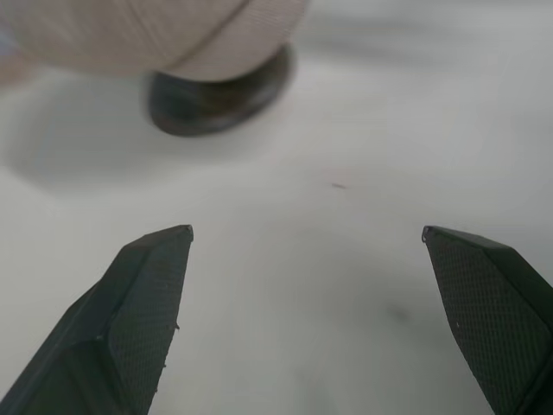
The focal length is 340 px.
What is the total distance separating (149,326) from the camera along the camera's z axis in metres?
0.07

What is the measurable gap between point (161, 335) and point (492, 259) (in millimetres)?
76

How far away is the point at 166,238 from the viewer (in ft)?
0.28

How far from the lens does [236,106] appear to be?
1.031ft

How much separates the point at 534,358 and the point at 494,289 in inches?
0.58

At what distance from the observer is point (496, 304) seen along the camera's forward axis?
71 mm

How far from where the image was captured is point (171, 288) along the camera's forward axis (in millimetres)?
86

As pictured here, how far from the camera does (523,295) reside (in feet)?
0.21

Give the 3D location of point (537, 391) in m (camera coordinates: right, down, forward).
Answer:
(0.047, 0.033, 0.060)

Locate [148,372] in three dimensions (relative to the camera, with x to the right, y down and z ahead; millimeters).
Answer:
(-27, 34, 71)

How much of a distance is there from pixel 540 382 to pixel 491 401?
0.055 feet

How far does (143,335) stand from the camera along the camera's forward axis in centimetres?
6.9

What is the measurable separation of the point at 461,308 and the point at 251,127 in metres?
0.26

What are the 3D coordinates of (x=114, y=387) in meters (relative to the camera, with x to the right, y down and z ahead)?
(-0.029, 0.032, 0.061)

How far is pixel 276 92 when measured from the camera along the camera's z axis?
0.31 m

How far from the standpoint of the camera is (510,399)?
2.63 inches
